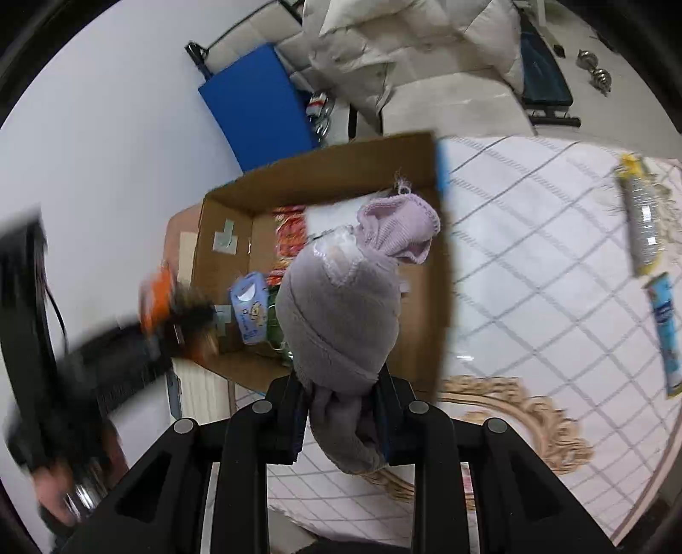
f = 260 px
### Given the spot at <352, 334> and the dotted diamond cloth seen at <533, 264>, return the one closer to the camera.
spot at <352, 334>

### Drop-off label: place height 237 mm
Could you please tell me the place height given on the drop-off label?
The place height on the label is 237 mm.

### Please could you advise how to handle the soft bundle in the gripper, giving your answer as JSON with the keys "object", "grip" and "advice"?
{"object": "bundled grey cloth", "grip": "gentle but firm", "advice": "Hold it around the middle, keep loose ends clear of nearby objects, and lower it slowly before letting go."}

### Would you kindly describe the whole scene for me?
A black gripper holds a bundled grey and pinkish cloth above an open cardboard box with a few colourful packets inside. The box rests on a table covered with a white, diamond-patterned cloth with ornate gold designs, and two more packaged items lie to the right. Behind the table are a padded pale chair or jacket and a blue flat object, while another dark device is blurred on the left.

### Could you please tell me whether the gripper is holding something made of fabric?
Yes, it is.

### Say the depth of the point seen at <249, 307>. Answer in m. Round it. Just the number.
0.38

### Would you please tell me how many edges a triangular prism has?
A triangular prism has nine edges.

